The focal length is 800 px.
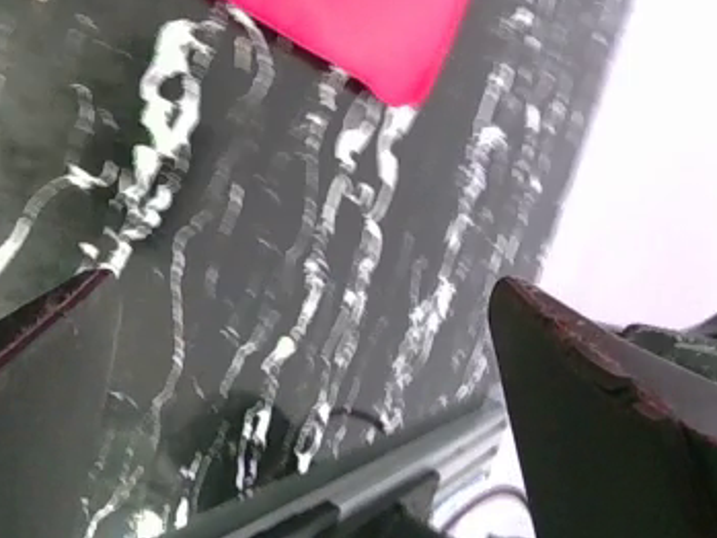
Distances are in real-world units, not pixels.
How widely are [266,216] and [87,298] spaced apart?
19.9 centimetres

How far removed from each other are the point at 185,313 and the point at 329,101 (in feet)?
0.354

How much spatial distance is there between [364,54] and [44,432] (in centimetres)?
22.7

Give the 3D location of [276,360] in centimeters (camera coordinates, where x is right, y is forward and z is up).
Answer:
(-3.9, 37.9, -4.2)

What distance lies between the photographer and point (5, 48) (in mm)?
193

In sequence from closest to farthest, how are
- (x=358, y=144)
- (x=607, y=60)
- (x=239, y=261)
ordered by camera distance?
1. (x=239, y=261)
2. (x=358, y=144)
3. (x=607, y=60)

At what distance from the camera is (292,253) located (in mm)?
357

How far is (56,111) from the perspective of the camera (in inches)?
8.48

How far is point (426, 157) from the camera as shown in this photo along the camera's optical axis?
447 mm

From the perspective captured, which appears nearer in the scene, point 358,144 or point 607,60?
point 358,144

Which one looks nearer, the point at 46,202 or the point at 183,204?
the point at 46,202

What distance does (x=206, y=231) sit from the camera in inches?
11.64

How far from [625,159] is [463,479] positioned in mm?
345

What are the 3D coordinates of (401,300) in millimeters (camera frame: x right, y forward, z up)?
(25, 488, -18)

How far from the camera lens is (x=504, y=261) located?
2.150ft

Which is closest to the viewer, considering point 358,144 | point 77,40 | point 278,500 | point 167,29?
point 77,40

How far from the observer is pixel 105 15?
0.217 meters

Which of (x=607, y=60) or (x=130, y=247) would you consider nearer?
(x=130, y=247)

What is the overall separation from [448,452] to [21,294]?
52.8 centimetres

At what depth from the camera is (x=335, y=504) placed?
1.687 ft

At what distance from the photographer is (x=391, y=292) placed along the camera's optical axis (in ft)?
1.543

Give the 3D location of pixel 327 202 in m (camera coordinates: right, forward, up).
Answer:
(-0.014, 0.367, 0.031)

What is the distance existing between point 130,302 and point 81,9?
0.104 meters
